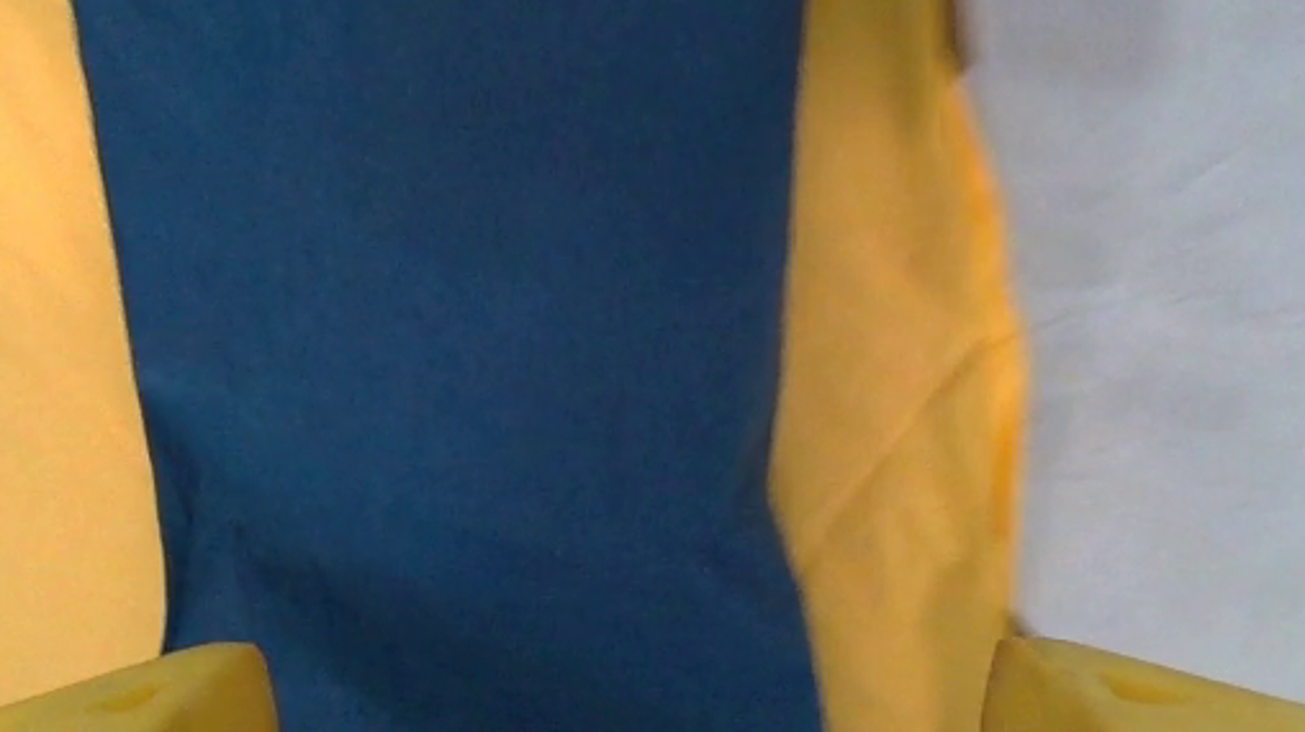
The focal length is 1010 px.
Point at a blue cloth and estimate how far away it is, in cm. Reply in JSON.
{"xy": [445, 93], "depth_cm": 15.6}
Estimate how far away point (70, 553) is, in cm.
18.3
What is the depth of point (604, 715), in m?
0.164
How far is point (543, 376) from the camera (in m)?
0.158
